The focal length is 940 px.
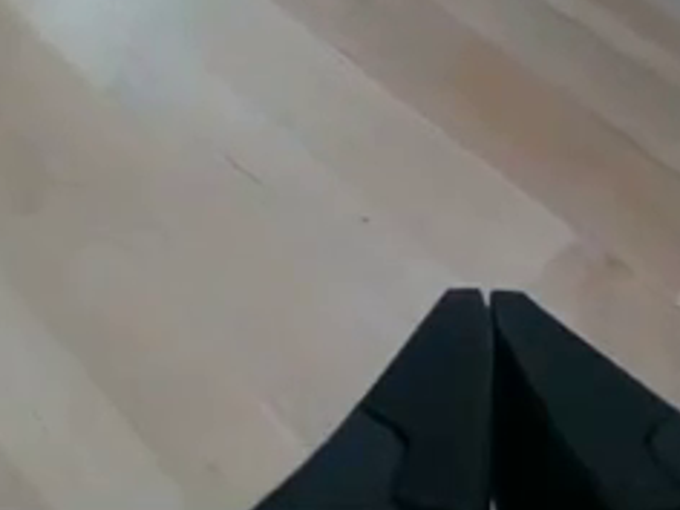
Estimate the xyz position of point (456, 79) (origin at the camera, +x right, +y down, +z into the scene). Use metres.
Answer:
(0.055, -0.082, 0.430)

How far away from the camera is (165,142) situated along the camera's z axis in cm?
46.2

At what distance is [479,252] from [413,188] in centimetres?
4.3

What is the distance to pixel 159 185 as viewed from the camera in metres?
0.45

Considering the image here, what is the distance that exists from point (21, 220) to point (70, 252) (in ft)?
0.12

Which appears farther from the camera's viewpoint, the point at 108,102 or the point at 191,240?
the point at 108,102

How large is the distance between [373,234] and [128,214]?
0.12m

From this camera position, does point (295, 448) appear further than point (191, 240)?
No

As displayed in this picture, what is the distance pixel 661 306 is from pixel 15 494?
0.28 m

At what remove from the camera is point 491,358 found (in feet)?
0.28

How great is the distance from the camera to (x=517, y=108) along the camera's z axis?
1.364 ft

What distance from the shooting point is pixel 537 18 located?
0.43m

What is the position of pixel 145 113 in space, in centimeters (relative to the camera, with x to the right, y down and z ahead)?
(-9.6, -7.1, 47.1)

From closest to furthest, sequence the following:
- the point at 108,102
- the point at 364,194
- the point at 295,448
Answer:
the point at 295,448, the point at 364,194, the point at 108,102

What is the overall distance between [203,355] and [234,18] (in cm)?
17.7

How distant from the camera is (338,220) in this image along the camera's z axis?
0.42 m

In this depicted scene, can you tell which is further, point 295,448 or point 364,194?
point 364,194

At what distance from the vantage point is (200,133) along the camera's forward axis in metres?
0.46

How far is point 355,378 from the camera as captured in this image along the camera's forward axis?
39.2 cm

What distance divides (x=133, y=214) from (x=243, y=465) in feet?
0.44

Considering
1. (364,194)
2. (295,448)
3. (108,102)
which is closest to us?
(295,448)

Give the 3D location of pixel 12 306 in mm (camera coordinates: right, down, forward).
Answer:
(-151, 23, 451)

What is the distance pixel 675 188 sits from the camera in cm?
38.2
